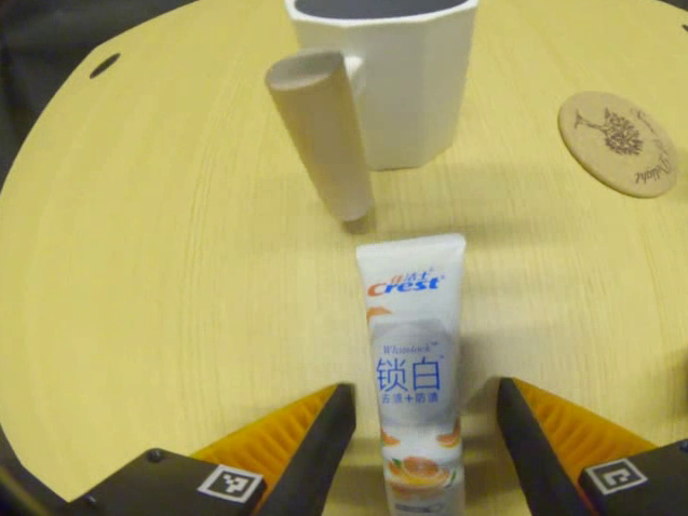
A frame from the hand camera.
| farther object (the table at (137, 285) | the surface at (674, 307)) | table at (137, 285) |
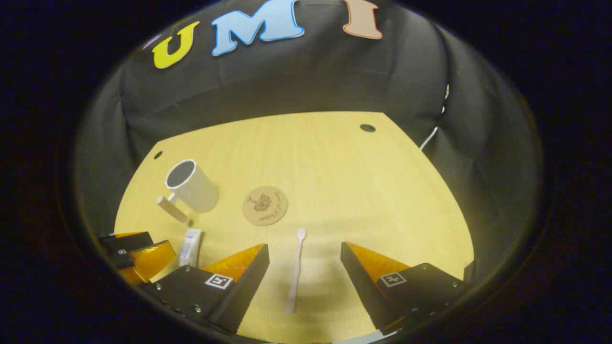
| farther object (the tabletop at (358, 191) | the white toothbrush at (295, 270)) | tabletop |
